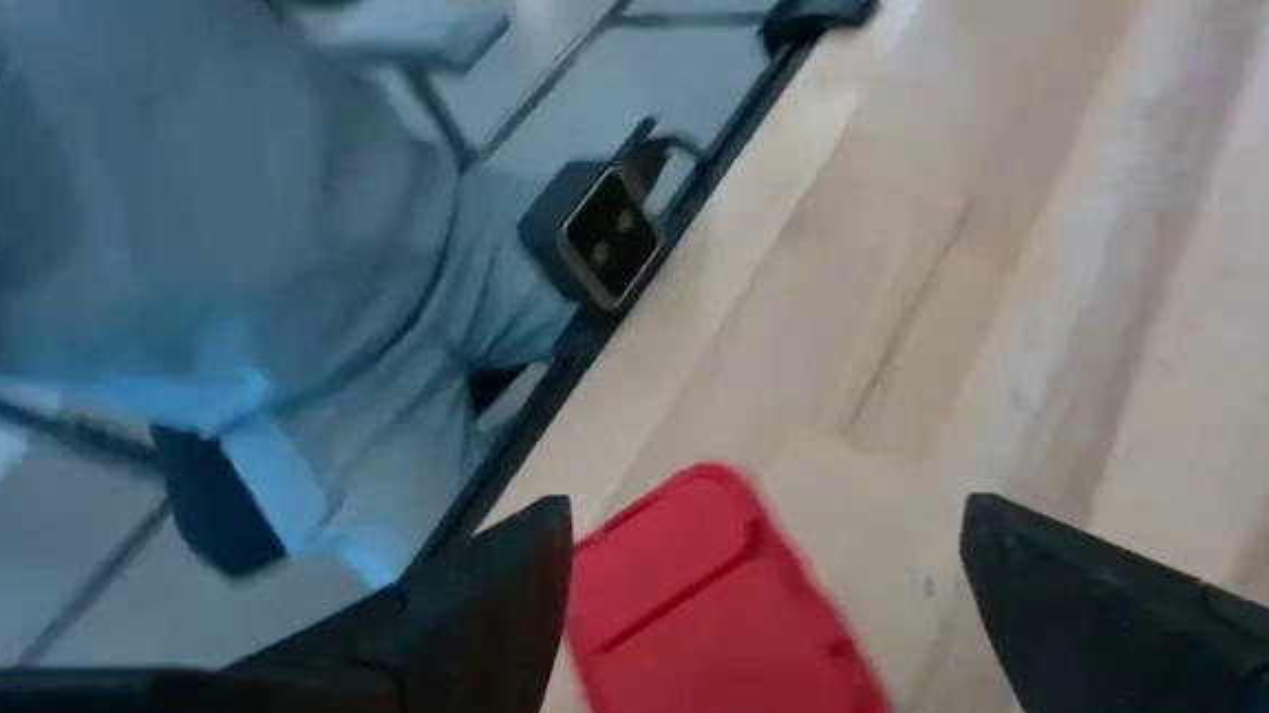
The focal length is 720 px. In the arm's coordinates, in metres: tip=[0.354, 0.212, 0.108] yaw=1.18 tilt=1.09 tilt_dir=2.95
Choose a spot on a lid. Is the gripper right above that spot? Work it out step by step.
Lid: at (729, 683)
Going straight down, the gripper lands at: (801, 584)
Error right in the picture ≈ -0.015 m
Error up in the picture ≈ -0.015 m
Picture right, in the arm's axes = (cos(yaw), sin(yaw)) = (cos(1.18), sin(1.18)) = (0.381, 0.925)
Picture up, in the arm's axes = (-sin(yaw), cos(yaw)) = (-0.925, 0.381)
Move = error right × picture right + error up × picture up = -0.015 × (0.381, 0.925) + (-0.015) × (-0.925, 0.381) = (0.008, -0.020) m
New position = tip + move = (0.354, 0.212) + (0.008, -0.020) = (0.362, 0.192) m
Length of the move = √(0.008² + (-0.020)²) = 0.022 m
Lined up (within 0.02 m)? 0.022 ≥ 0.02, so no
